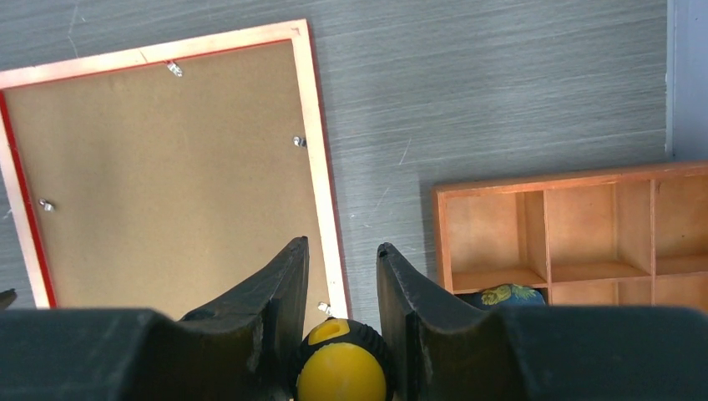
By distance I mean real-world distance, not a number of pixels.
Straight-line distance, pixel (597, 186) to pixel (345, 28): 27.6 cm.
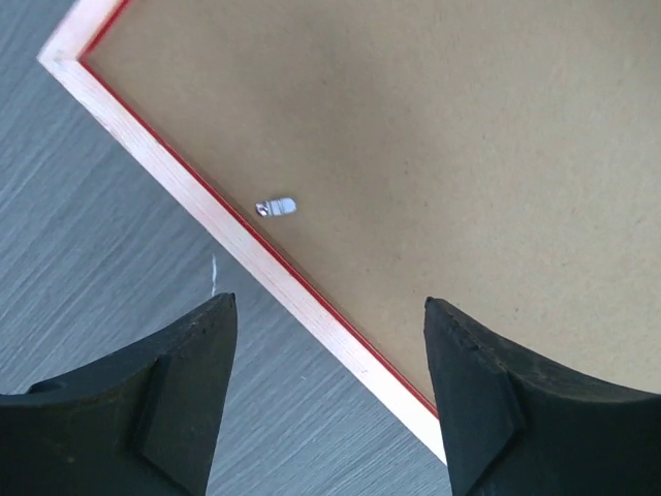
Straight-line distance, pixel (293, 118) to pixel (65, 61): 11.6 cm.
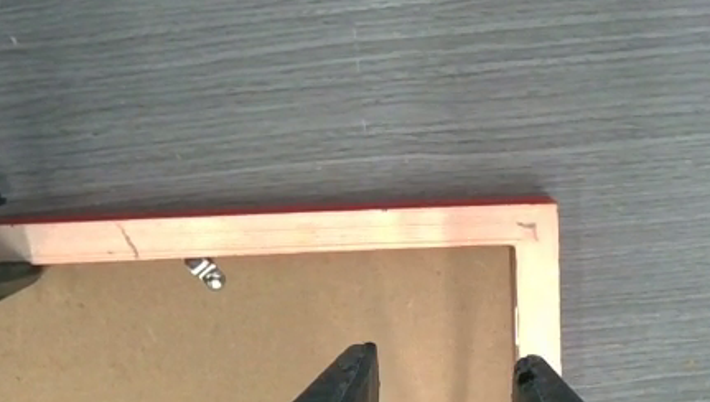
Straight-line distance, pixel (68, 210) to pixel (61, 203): 0.4 cm.
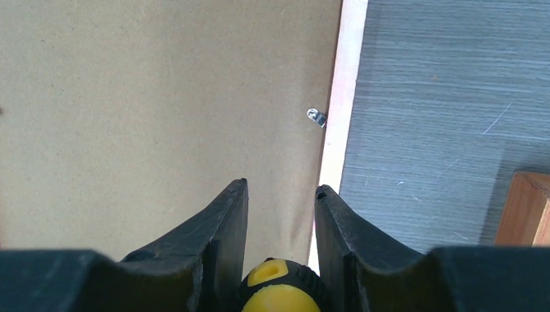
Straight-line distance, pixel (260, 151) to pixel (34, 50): 19.8 cm.
